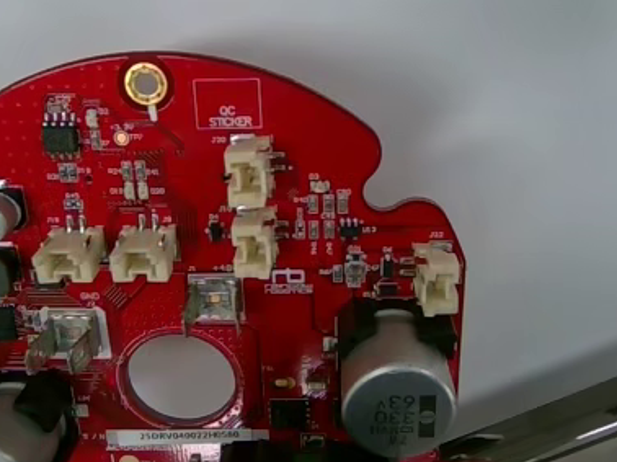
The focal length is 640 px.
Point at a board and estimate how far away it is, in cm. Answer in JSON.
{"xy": [119, 157], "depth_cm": 9.7}
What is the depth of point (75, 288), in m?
0.104
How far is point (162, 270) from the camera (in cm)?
9.7
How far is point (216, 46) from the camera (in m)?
0.121
